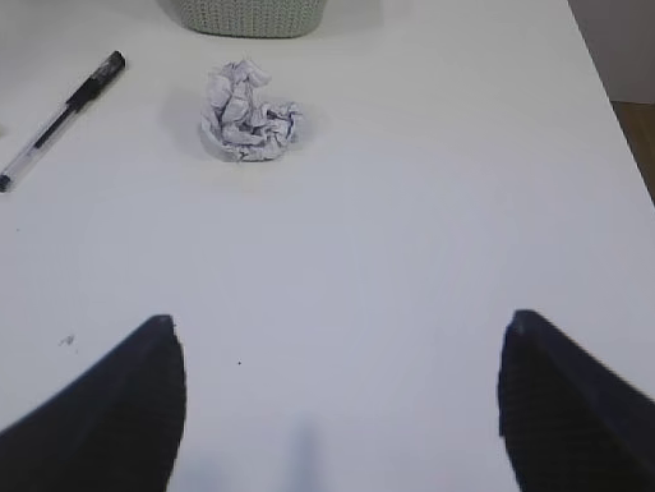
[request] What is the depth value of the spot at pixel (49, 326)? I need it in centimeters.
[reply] Roughly 36.1 centimeters
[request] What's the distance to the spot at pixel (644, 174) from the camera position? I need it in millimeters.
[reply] Roughly 1503 millimeters
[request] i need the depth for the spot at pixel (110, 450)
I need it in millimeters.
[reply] Roughly 88 millimeters
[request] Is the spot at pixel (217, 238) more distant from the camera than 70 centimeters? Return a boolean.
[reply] False
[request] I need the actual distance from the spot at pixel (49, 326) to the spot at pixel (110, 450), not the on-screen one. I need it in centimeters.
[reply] Roughly 30.2 centimeters
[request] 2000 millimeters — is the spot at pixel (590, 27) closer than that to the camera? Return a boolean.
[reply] True
